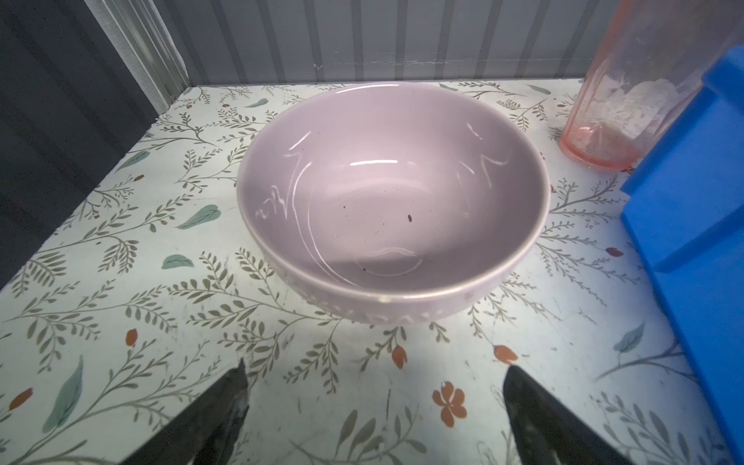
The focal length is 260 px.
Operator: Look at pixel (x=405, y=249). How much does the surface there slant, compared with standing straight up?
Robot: 82 degrees
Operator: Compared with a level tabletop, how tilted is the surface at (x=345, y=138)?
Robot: 61 degrees
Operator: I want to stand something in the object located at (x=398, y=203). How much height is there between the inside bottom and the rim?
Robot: 2.6 inches
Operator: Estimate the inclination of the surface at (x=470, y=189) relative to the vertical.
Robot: 20 degrees
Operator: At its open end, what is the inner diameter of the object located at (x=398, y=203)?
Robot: 5.8 inches
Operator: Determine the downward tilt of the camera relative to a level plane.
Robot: 52 degrees
